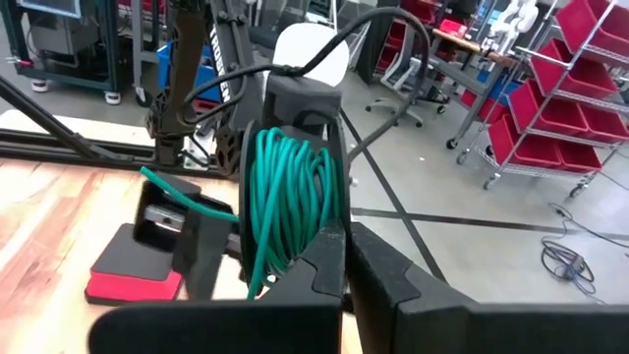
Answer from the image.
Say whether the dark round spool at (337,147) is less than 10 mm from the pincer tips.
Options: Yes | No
No
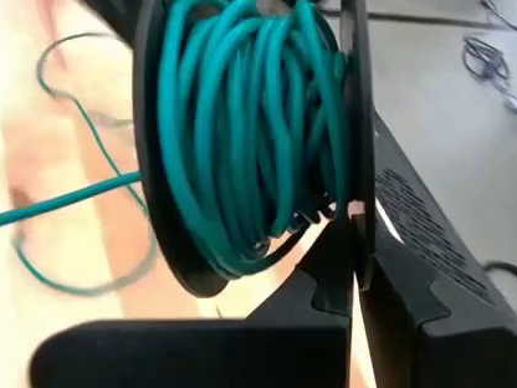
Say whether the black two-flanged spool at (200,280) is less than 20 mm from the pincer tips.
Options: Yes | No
No
